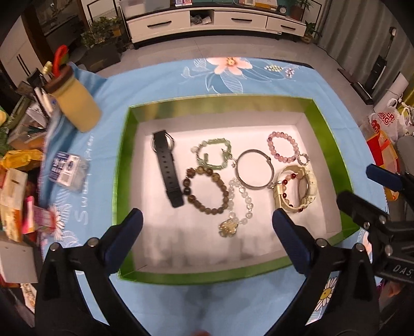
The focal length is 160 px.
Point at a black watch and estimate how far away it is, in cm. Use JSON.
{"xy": [166, 168], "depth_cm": 20.0}
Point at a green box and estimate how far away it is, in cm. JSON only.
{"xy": [122, 165], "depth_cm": 15.9}
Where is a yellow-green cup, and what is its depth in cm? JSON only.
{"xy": [78, 108], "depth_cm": 21.2}
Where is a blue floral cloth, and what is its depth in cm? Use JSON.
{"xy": [160, 80], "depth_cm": 31.3}
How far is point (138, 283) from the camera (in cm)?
15.8
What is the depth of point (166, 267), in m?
0.163
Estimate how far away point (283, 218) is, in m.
0.092
